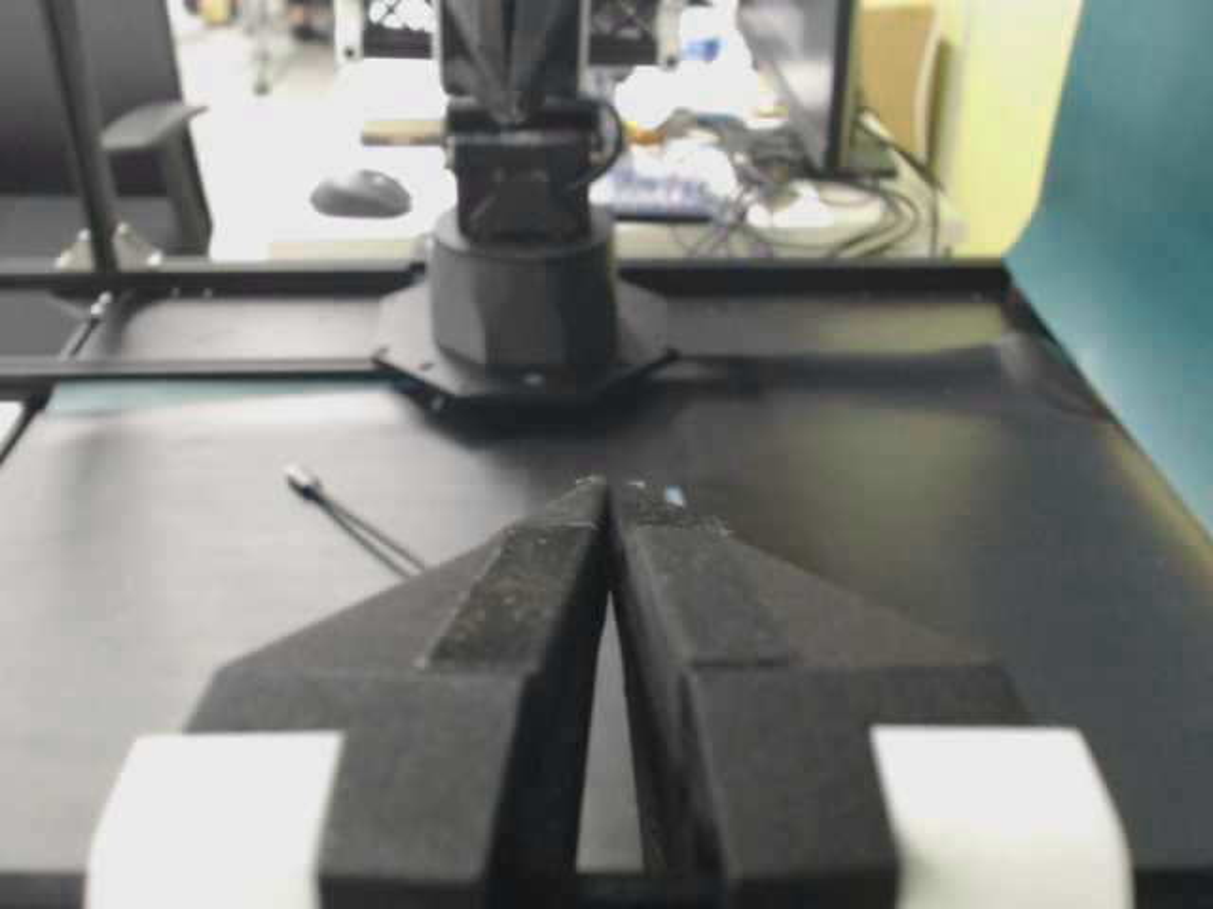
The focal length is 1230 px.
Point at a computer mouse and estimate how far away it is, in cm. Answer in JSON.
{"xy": [361, 194], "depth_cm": 117.6}
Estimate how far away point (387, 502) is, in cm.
63.6
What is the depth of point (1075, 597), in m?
0.570
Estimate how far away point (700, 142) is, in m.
1.345
